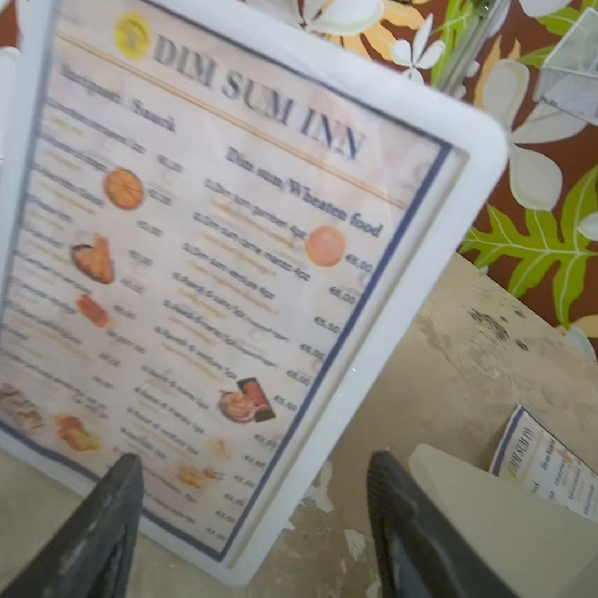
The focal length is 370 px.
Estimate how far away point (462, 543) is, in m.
0.066
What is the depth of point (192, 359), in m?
0.157
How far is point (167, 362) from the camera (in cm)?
16.0
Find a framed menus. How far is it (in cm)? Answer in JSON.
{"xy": [242, 196], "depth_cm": 13.5}
